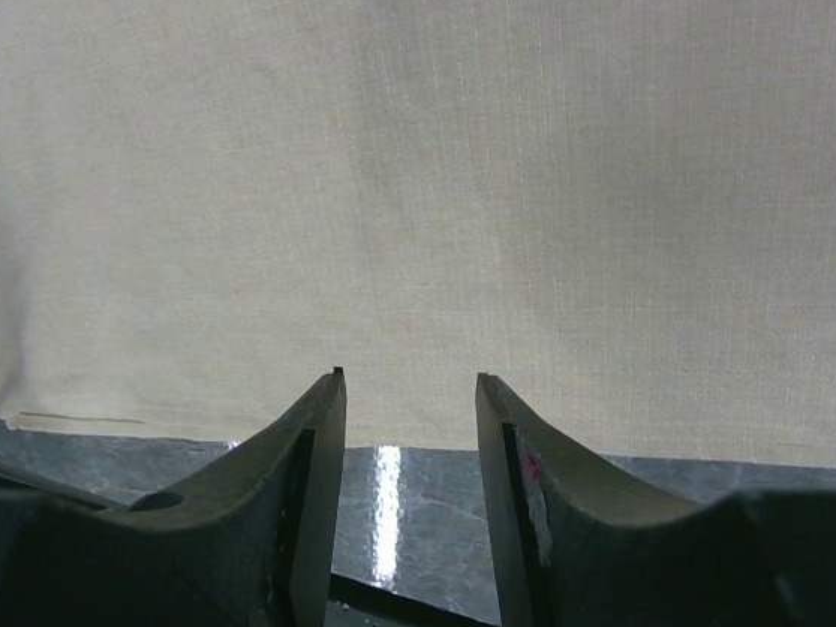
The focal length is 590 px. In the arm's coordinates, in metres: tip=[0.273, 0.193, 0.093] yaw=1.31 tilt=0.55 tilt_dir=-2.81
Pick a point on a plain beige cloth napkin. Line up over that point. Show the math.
Plain beige cloth napkin: at (592, 175)
Spot straight below the gripper: (481, 277)
Gap right in the picture ≈ 0.036 m
Gap up in the picture ≈ 0.040 m
Picture right, in the arm's axes = (cos(yaw), sin(yaw)) = (cos(1.31), sin(1.31)) = (0.258, 0.966)
Picture up, in the arm's axes = (-sin(yaw), cos(yaw)) = (-0.966, 0.258)
Move = gap right × picture right + gap up × picture up = 0.036 × (0.258, 0.966) + 0.040 × (-0.966, 0.258) = (-0.029, 0.045) m
Target = tip + move = (0.273, 0.193) + (-0.029, 0.045) = (0.244, 0.238) m
Length of the move = √((-0.029)² + 0.045²) = 0.054 m
Already lined up (within 0.02 m)? 0.054 ≥ 0.02, so no
